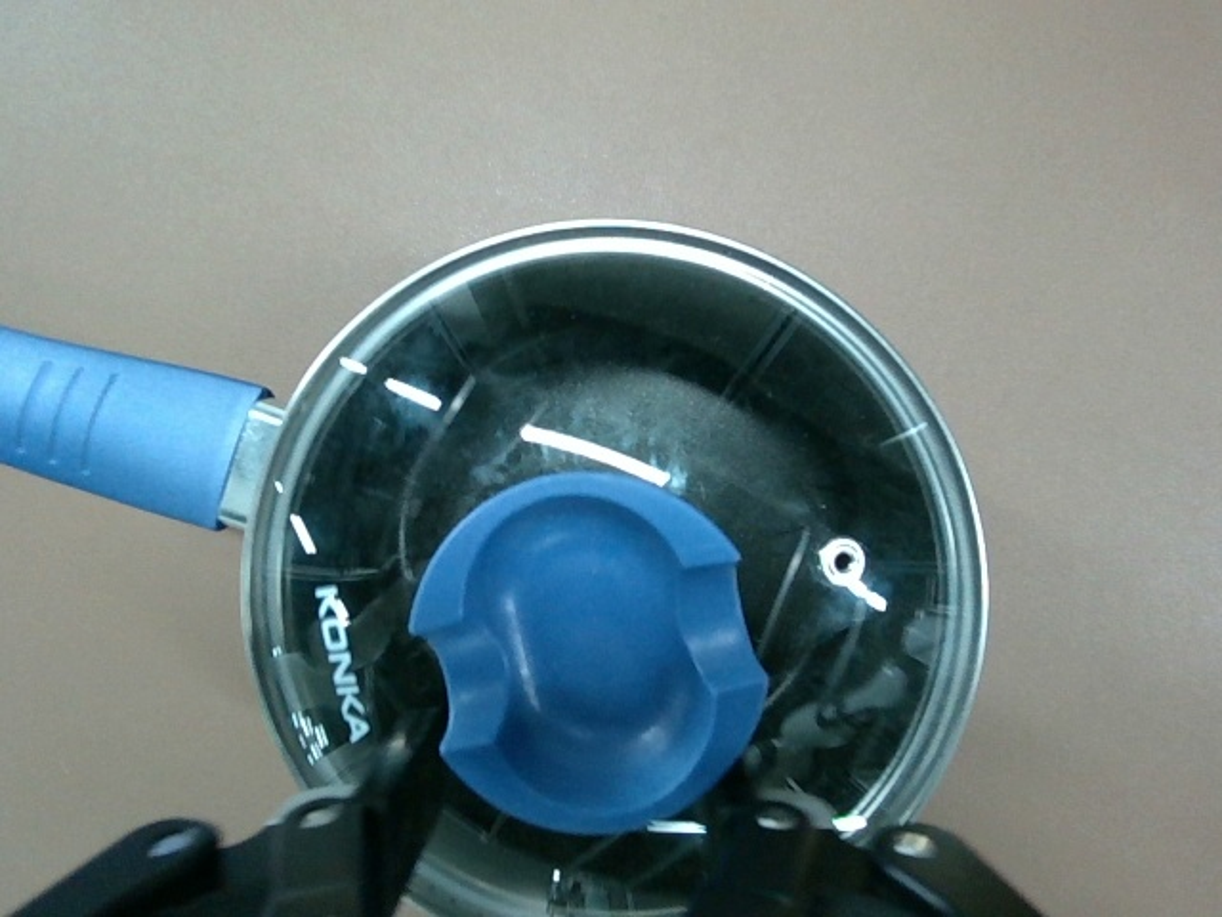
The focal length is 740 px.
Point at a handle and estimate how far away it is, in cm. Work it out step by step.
Location: (134, 430)
Endpoints: (100, 493), (134, 357)
Apparent size = sqrt((134 - 100)^2 + (493 - 357)^2) = 140 px
Real size: about 3.4 cm
Depth = focal length * real size / apparent size = 740 * 3.4 / 140 = 18.0 cm
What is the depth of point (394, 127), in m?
0.257
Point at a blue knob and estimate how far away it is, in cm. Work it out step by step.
Location: (579, 612)
Endpoints: (545, 476), (633, 828)
Apparent size = sqrt((633 - 545)^2 + (828 - 476)^2) = 363 px
Real size: about 6.3 cm
Depth = focal length * real size / apparent size = 740 * 6.3 / 363 = 12.8 cm
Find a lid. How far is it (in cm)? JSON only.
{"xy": [669, 358], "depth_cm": 15.9}
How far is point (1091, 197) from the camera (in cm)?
24.7
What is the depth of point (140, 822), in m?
0.270
